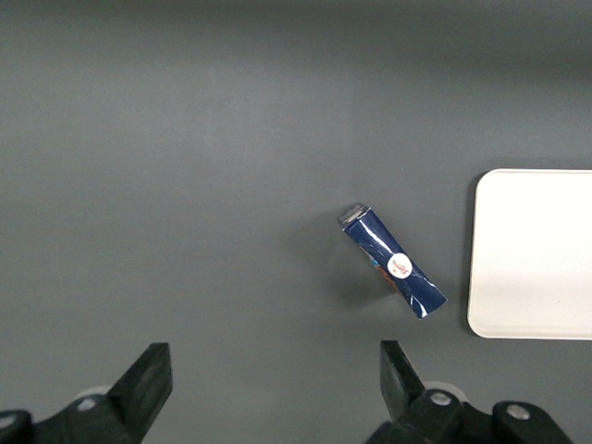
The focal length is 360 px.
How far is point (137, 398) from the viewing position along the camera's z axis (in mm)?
120

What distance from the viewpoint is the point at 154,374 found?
0.441 feet

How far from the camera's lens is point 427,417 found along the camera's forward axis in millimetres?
94

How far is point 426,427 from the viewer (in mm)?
88

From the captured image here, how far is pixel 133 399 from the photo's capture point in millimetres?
117

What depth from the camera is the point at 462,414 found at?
98 mm

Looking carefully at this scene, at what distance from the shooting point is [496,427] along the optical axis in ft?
0.309

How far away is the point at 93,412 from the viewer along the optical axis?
101mm

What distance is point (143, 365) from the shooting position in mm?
129
